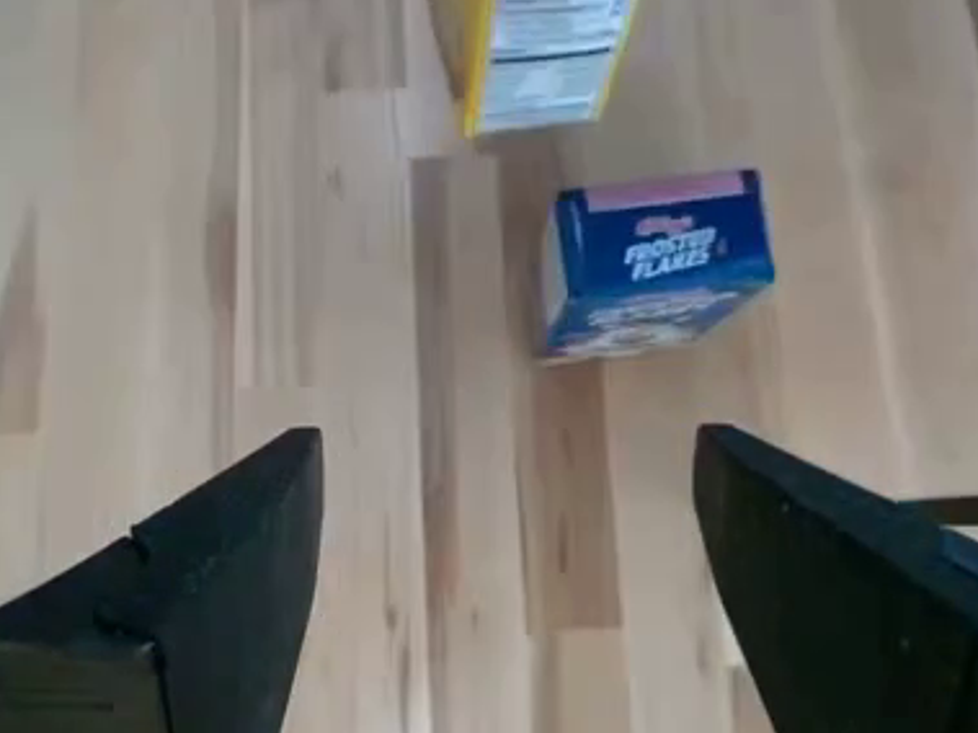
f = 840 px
Query: Is the blue cereal box at (656, 246) left or right of the robot hand?
Result: right
Query: distance from camera to the blue cereal box at (656, 246)?
Result: about 28.4 centimeters
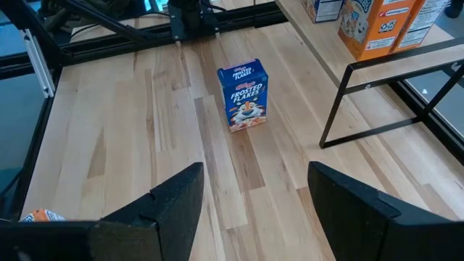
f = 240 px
Query: Is the orange box at (374, 18) left or right of the robot hand?
Result: right
Query: distance from camera to the orange box at (374, 18)?
Result: about 27.4 centimeters
